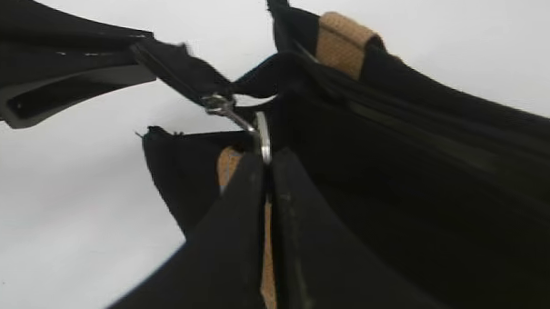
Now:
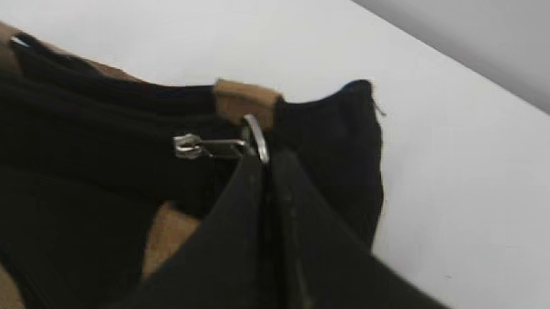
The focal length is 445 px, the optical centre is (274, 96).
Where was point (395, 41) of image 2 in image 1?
out of view
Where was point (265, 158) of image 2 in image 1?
on the gripper
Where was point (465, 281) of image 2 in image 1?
out of view
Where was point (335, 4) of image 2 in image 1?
out of view
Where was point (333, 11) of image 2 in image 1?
out of view
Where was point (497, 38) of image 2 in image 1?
out of view
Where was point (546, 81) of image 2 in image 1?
out of view
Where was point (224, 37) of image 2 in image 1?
[457, 41]
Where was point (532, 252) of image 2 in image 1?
out of view
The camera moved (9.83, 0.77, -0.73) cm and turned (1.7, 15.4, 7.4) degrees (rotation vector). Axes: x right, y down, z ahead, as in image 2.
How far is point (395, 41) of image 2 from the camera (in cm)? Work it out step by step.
Match in image 1: out of view, so can't triangulate
Depth: about 43.8 cm
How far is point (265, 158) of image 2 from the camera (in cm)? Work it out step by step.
Match in image 1: it moves with the camera, so can't triangulate
Depth: about 11.5 cm
